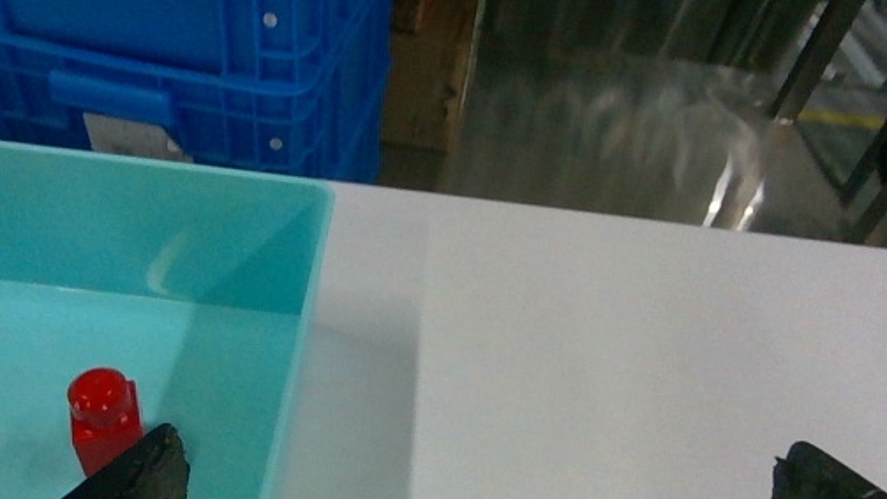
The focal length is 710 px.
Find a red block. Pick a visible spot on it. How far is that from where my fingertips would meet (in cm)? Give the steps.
Where the fingertips would meet: pixel (466, 459), depth ≈ 10.1 cm
Red block: pixel (103, 415), depth ≈ 32.5 cm
Forward = object depth - fingertip depth = 32.5 - 10.1 = 22.4 cm
Right of the fingertips ≈ -14.6 cm
Down from the fingertips ≈ 3.0 cm
Distance = √(forward² + right² + down²) = √(22.4² + (-14.6)² + 3.0²) = 26.9 cm
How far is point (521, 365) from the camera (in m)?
0.453
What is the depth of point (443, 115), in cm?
102.9
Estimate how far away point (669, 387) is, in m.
0.458
